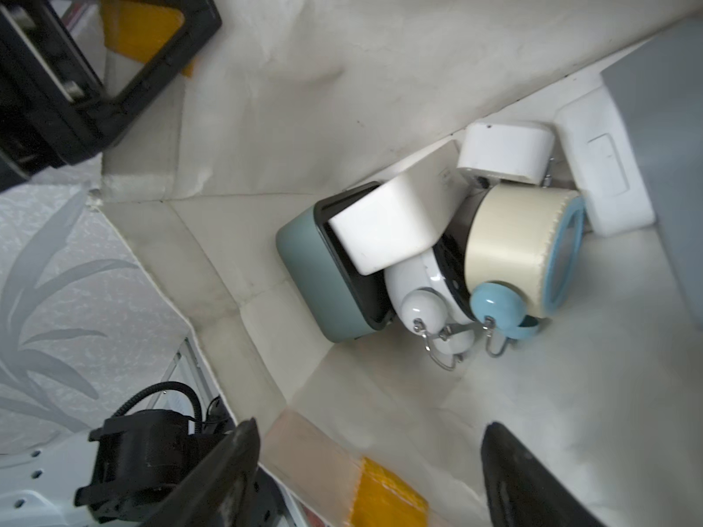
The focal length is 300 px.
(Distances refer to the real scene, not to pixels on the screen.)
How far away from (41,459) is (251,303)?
0.265 meters

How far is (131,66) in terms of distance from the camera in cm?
13.2

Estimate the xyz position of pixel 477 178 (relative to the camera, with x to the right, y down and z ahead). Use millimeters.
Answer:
(92, -57, 210)

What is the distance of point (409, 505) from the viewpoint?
14.3 centimetres

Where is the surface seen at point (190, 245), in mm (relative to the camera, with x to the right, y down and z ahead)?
(-88, -9, 168)

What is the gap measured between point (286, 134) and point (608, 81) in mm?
178

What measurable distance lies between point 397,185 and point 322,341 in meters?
0.116

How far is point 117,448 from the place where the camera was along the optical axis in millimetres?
289

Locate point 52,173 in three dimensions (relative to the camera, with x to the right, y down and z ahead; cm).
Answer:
(-11.7, -3.3, 12.3)

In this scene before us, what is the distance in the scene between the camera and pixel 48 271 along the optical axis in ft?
1.562

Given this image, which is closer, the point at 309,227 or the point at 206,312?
the point at 206,312

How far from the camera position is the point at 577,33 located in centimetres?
15.0

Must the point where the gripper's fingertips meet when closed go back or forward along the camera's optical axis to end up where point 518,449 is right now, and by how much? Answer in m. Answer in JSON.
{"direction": "back", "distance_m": 0.020}

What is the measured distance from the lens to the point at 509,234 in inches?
7.07

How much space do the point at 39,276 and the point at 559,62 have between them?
677mm

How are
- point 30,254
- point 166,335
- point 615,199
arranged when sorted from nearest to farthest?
point 615,199 → point 30,254 → point 166,335

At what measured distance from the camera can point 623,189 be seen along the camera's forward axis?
0.142m

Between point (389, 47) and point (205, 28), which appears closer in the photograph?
point (205, 28)

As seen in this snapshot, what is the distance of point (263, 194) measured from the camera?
22.0 cm

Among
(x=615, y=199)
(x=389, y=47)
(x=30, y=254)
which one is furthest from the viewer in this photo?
(x=30, y=254)

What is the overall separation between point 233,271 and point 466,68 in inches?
7.30

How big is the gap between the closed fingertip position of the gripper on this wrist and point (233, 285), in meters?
0.119

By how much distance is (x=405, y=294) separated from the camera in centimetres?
22.5

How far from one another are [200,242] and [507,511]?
0.177 metres

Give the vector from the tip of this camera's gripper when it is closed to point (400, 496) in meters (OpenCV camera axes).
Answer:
(0.019, 0.056, 0.050)

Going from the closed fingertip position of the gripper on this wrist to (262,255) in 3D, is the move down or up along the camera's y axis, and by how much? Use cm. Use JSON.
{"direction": "up", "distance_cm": 5.6}

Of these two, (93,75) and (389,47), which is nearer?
(93,75)
